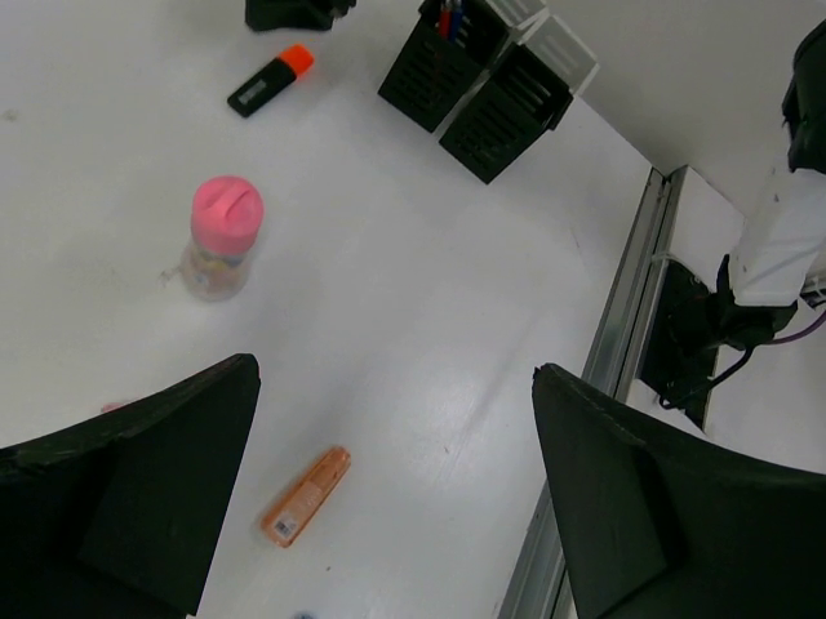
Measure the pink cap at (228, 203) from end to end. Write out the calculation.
Real size: about 4.7 cm
Opposite edges: (220, 252), (233, 177)
Size in pixels = sqrt((233 - 220)^2 + (252 - 177)^2) = 76 px
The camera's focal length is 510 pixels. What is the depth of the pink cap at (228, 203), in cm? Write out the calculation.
Depth = focal length * real size / size in pixels = 510 * 4.7 / 76 = 31.5 cm
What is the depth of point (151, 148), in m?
0.423
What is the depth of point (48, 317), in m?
0.354
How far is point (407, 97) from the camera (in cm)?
53.7
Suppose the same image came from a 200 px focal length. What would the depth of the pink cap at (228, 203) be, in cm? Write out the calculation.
Depth = focal length * real size / size in pixels = 200 * 4.7 / 76 = 12.4 cm
